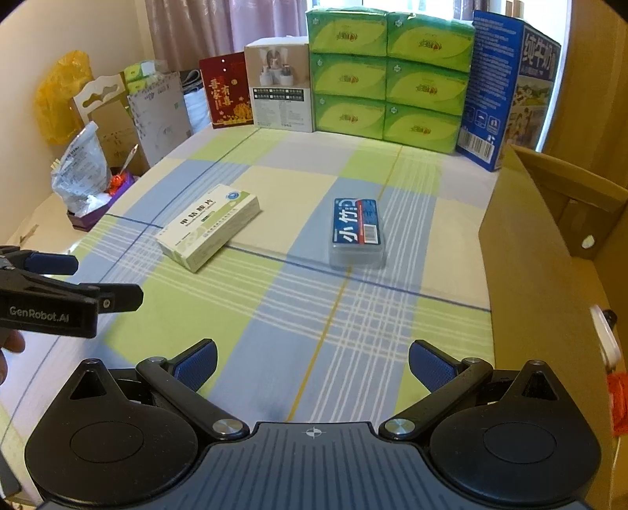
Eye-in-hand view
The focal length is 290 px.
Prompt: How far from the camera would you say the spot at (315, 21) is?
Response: approximately 34.3 centimetres

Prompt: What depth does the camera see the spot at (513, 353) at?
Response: approximately 18.6 centimetres

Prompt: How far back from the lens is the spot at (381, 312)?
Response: approximately 26.8 centimetres

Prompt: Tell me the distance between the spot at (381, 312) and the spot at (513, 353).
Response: approximately 12.8 centimetres

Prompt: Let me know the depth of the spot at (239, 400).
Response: approximately 21.7 centimetres

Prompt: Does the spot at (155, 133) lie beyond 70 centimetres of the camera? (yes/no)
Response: yes

